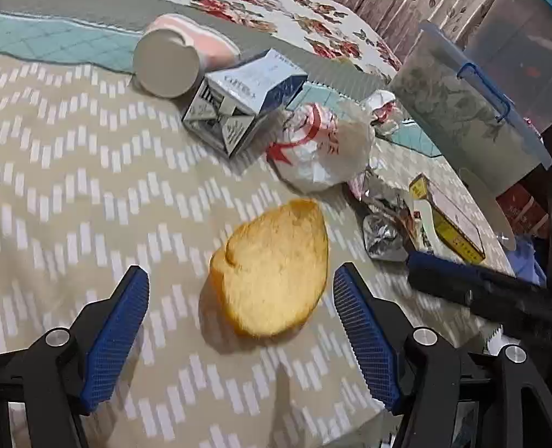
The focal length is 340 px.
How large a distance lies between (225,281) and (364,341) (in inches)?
2.89

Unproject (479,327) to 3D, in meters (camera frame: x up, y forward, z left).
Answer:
(-0.115, 0.302, -0.220)

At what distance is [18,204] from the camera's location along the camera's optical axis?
0.125 m

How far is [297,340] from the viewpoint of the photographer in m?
0.177

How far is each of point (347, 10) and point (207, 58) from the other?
1.440 metres

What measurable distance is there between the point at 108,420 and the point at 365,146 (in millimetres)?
236

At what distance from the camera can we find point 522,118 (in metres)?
0.572

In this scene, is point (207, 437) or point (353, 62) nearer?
point (207, 437)

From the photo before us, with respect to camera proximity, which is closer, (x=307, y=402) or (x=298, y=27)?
(x=307, y=402)

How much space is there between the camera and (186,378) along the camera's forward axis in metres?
0.134

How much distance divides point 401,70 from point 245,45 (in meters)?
0.529

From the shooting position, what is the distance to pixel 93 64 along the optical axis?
0.210 metres

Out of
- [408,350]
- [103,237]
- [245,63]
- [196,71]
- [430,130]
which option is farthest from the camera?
[430,130]

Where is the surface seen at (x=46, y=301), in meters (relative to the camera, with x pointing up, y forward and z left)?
(-0.034, 0.109, 0.090)

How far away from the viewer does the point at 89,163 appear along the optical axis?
0.164 metres

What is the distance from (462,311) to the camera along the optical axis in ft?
0.969

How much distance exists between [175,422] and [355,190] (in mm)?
222

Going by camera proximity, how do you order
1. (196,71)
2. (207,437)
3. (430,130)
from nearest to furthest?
1. (207,437)
2. (196,71)
3. (430,130)

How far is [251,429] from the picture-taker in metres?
0.135

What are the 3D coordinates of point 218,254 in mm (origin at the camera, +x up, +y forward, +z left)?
(-15, 160, 28)

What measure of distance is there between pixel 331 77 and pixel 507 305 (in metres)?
0.461

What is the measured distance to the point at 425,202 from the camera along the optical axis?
0.325 metres

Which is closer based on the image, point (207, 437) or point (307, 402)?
point (207, 437)
